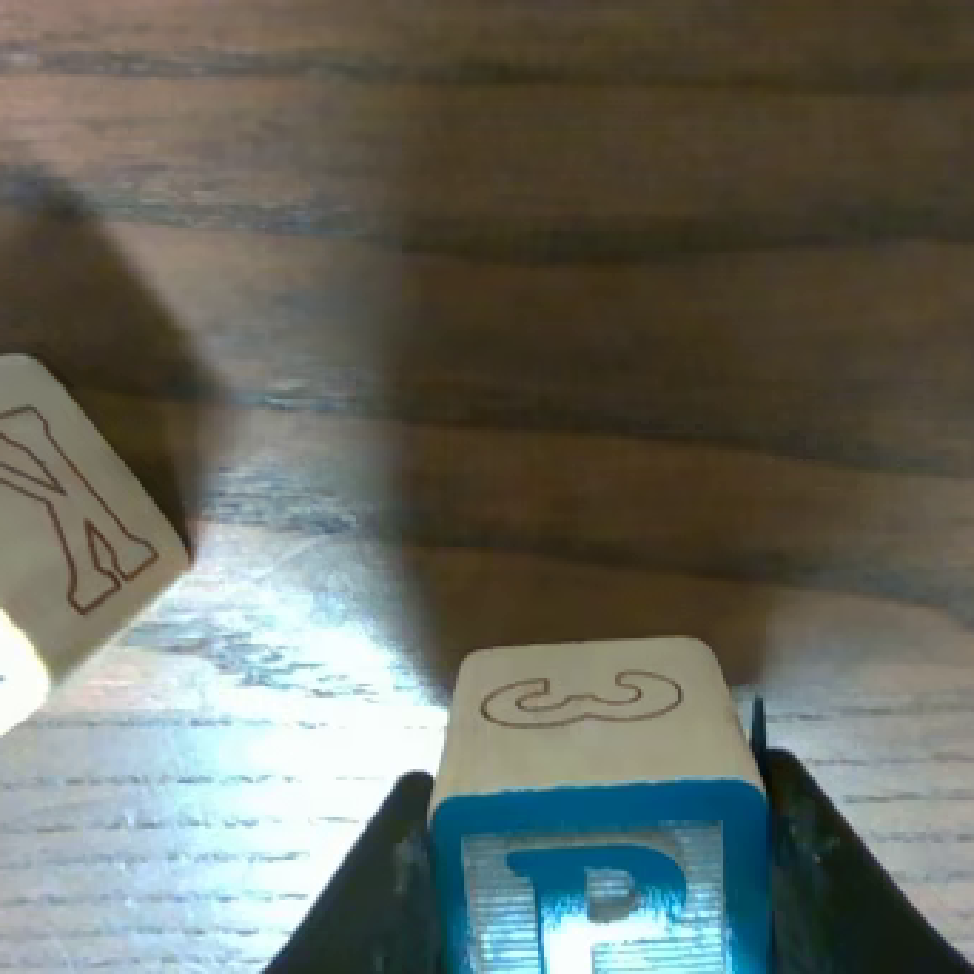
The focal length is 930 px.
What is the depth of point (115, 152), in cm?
9.3
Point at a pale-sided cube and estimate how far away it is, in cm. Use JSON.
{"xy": [599, 798], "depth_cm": 8.2}
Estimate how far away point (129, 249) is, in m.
0.096
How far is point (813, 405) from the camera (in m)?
0.100
